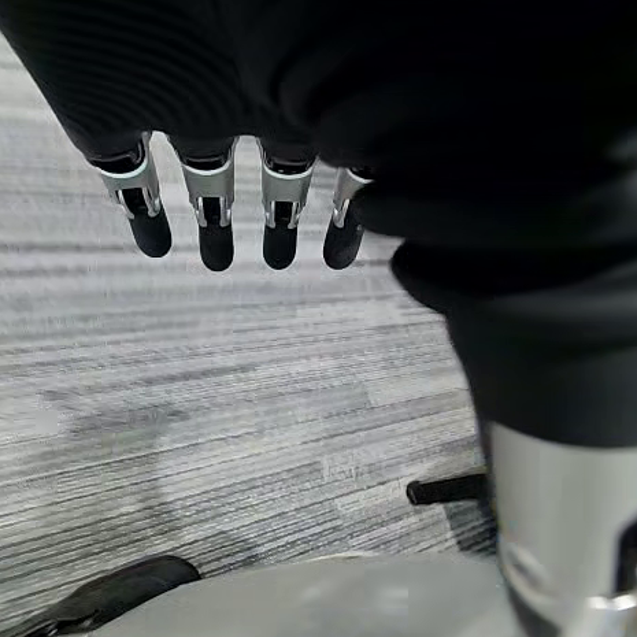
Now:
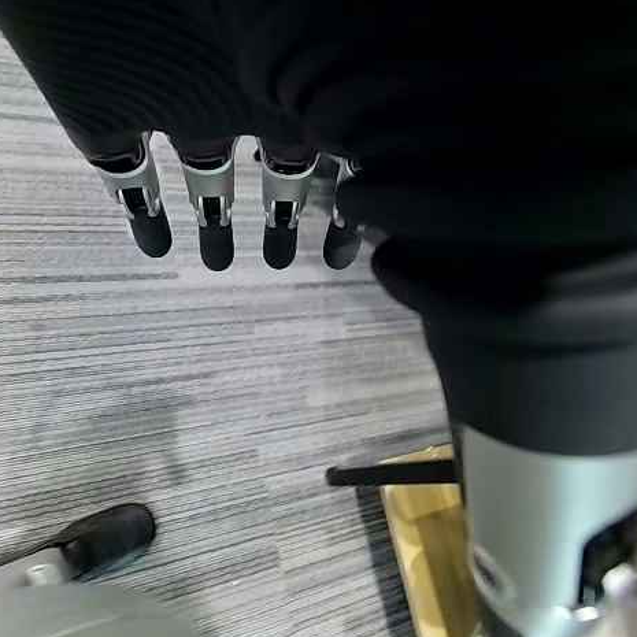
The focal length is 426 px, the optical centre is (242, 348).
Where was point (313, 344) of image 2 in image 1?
[366, 330]
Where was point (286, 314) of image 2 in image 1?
[331, 296]
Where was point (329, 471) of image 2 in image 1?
[410, 487]
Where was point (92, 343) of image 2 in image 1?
[96, 327]
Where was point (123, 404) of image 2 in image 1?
[142, 408]
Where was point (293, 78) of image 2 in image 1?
on the gripper
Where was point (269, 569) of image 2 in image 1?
hidden
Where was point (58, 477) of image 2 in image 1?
[52, 515]
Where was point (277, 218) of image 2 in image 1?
on the gripper
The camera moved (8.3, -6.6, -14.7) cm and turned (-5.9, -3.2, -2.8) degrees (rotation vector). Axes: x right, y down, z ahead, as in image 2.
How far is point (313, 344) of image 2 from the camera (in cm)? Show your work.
In image 1: (366, 330)
Lens distortion: small
Corrected for the turn = (366, 330) rotated by (5.9, 3.2, 2.8) degrees = (395, 292)
Shift in x = 395 - 313 = 82 px
Pixels from centre = 395 - 242 = 153 px
Depth = (focal length * move right - pixels from centre * move ahead) / shift = (426 * 8.3 - 153 * (-14.7)) / 82 = (3535.8 - (-2249.1)) / 82 = 5784.9 / 82 = 70.5 cm
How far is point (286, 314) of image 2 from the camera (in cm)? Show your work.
In image 1: (331, 296)
Lens distortion: small
Corrected for the turn = (331, 296) rotated by (5.9, 3.2, 2.8) degrees = (362, 255)
Shift in x = 362 - 286 = 76 px
Pixels from centre = 362 - 242 = 120 px
Depth = (focal length * move right - pixels from centre * move ahead) / shift = (426 * 8.3 - 120 * (-14.7)) / 76 = (3535.8 - (-1764)) / 76 = 5299.8 / 76 = 69.7 cm
